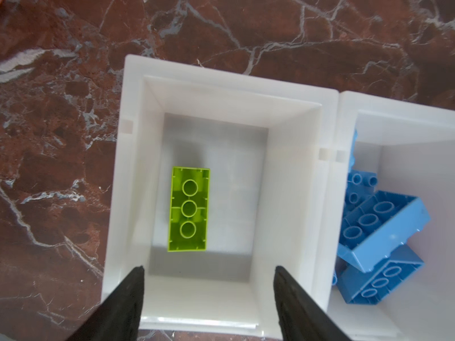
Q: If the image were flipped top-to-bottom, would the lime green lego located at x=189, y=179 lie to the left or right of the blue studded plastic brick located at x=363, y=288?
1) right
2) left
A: 2
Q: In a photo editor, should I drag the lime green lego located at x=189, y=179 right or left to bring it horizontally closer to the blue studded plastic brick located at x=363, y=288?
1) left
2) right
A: 2
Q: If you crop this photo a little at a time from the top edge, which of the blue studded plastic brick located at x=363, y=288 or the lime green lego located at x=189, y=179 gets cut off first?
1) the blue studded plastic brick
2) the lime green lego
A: 2
